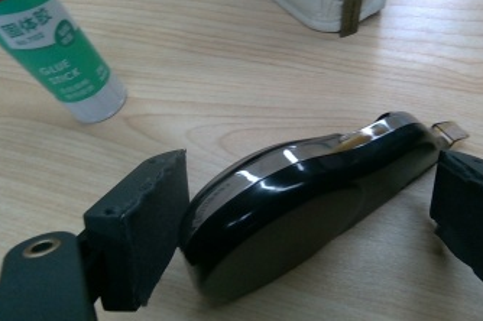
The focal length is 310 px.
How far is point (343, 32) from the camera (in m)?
0.151
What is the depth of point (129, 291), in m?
0.064
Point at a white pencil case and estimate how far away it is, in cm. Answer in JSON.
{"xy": [330, 0], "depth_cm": 13.9}
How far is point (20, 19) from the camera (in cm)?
9.7
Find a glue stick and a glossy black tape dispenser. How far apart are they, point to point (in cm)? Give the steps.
Glue stick: at (26, 20), depth ≈ 9.8 cm
Glossy black tape dispenser: at (288, 198), depth ≈ 6.5 cm
Gap across the image ≈ 9.7 cm
Depth gap = 9.8 - 6.5 = 3.3 cm
Straight-line distance = sqrt(gap across the image^2 + depth gap^2) = sqrt(9.7^2 + 3.3^2) = 10.2 cm
